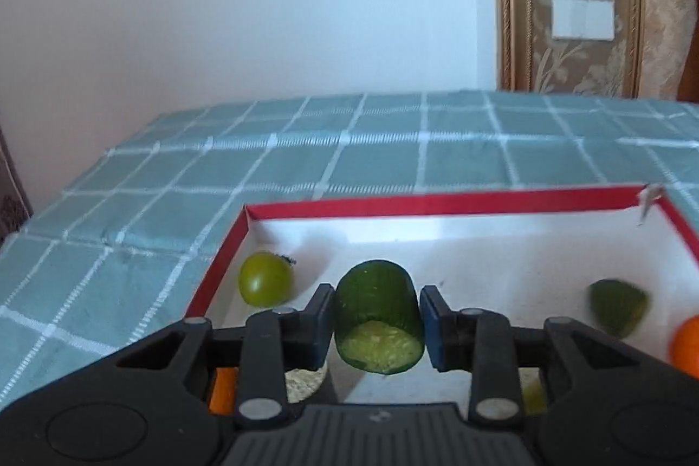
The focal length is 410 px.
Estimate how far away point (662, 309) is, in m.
0.20
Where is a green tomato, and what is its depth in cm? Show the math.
Location: (265, 273)
Edges: (238, 278), (293, 281)
Size in pixels = sqrt((293 - 238)^2 + (281 - 278)^2) = 55 px
Actual size ≈ 3.3 cm
Distance from the camera = focal length * actual size / size in pixels = 410 * 3.3 / 55 = 24.6 cm
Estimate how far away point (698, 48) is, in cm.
78.2
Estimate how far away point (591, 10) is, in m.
0.72
